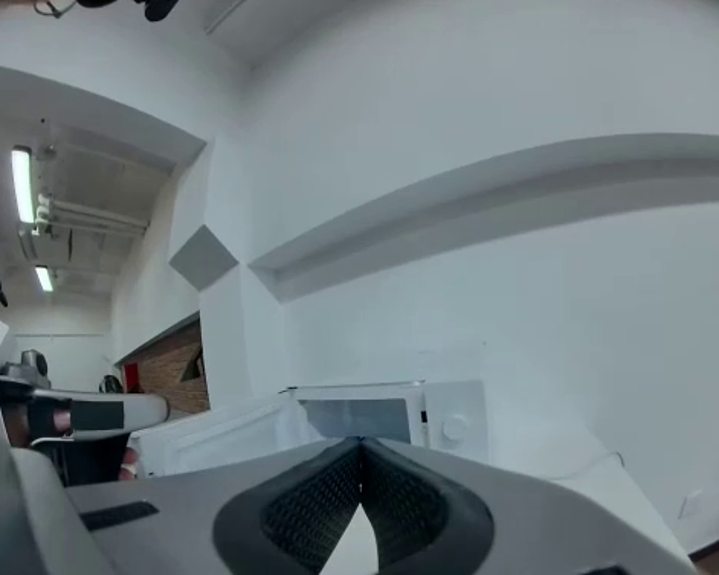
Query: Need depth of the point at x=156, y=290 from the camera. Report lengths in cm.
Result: ~158.7 centimeters
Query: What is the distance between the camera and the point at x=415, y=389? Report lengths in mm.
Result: ~373 millimeters
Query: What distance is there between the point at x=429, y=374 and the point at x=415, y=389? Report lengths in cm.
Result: ~29.5 centimeters
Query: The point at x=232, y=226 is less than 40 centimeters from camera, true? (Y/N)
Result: N
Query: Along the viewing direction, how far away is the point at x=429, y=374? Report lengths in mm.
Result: ~636 millimeters
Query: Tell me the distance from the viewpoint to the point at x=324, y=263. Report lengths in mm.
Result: ~897 millimeters
